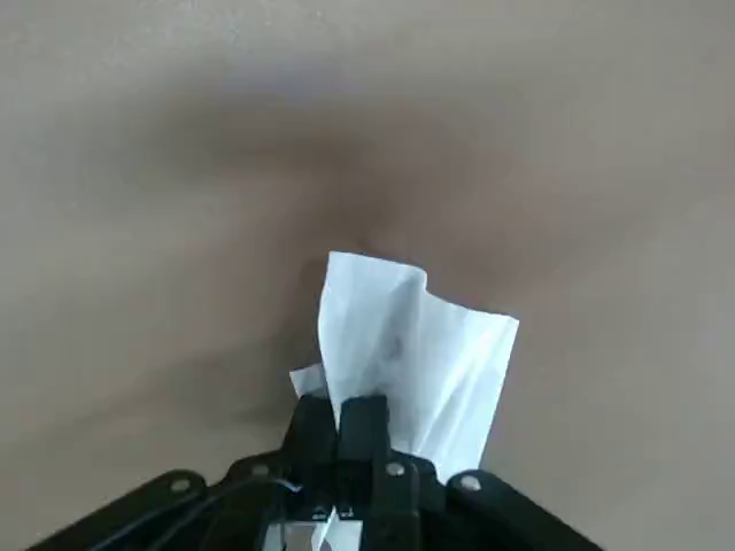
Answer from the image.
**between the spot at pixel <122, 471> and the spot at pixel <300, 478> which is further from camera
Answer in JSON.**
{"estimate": "spot at pixel <122, 471>"}

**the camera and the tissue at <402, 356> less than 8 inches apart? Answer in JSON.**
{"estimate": true}

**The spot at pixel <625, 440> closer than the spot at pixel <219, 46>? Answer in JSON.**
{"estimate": false}

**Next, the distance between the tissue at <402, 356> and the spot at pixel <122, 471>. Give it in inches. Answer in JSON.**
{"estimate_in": 4.8}

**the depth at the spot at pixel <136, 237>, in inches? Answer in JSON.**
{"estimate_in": 5.4}

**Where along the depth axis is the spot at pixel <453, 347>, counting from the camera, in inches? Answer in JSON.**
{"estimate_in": 6.3}

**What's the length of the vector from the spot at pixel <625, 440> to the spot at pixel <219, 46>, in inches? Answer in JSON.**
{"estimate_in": 8.9}

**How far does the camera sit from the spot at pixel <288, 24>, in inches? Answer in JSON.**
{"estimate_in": 4.7}

